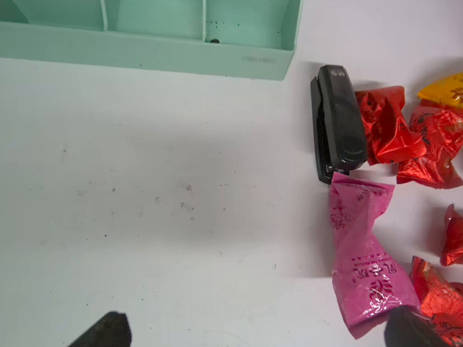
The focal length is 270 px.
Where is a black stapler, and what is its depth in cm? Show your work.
Position in the image: (338, 129)
Edges: (334, 65), (342, 173)
Span in the image = √((342 − 334)² + (173 − 65)²) = 108 px
Actual span ≈ 9.9 cm
Distance = focal length × actual span ÷ span in the image = 270 × 9.9 ÷ 108 = 24.8 cm
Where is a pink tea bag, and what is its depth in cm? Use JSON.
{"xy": [371, 281], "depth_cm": 18.4}
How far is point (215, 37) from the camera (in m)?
0.286
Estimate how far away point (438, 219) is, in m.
0.272
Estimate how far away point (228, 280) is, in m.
0.225
